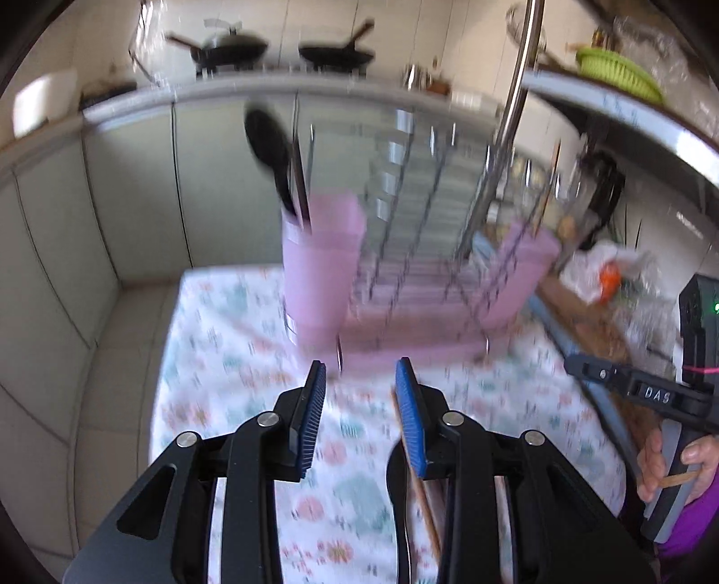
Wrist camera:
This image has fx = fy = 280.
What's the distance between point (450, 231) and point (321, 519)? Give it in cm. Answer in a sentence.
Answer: The distance is about 121.9 centimetres.
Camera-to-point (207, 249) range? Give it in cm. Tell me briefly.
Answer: 91.7 centimetres or so.
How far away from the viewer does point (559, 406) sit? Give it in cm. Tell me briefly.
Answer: Roughly 26.6 centimetres.
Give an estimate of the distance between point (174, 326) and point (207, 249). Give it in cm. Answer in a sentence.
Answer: The distance is about 76.4 centimetres.
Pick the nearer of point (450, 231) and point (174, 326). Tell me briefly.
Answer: point (174, 326)
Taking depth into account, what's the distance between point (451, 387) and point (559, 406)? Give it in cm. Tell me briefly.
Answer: Roughly 16.1 centimetres in a straight line.
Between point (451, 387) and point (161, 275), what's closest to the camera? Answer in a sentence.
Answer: Point (451, 387) is in front.
